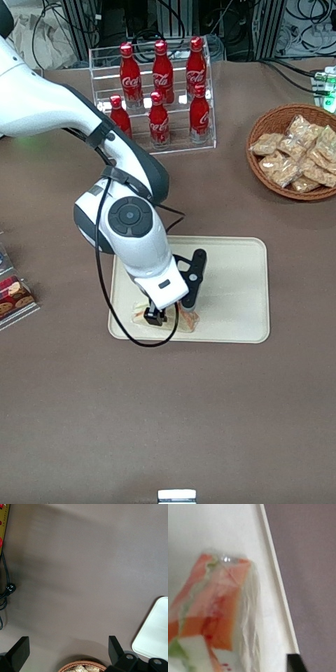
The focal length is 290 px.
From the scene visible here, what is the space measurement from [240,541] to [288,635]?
9.5cm

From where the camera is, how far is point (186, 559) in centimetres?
24.8

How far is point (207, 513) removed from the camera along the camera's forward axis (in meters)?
0.248

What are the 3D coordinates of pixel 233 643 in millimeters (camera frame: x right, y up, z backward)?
(-10, -28, -149)

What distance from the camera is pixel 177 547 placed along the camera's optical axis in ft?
0.806

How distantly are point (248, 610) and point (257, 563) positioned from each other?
0.060 metres

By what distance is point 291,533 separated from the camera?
26.1 cm

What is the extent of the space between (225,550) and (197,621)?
11.4 cm

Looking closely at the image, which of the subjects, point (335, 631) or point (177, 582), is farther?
point (335, 631)

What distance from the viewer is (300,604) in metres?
0.266

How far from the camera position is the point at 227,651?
148 millimetres

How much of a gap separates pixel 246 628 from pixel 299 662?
6.1 cm

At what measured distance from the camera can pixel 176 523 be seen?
24.4 centimetres

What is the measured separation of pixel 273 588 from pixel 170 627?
127mm

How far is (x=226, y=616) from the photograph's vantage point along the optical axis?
157mm

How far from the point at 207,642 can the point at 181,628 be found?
0.050 ft

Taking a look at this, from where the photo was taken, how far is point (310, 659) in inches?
10.63

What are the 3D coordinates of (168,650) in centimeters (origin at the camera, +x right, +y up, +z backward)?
(-4.3, -3.2, -14.8)

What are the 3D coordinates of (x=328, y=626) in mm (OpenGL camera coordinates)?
(70, -35, -271)
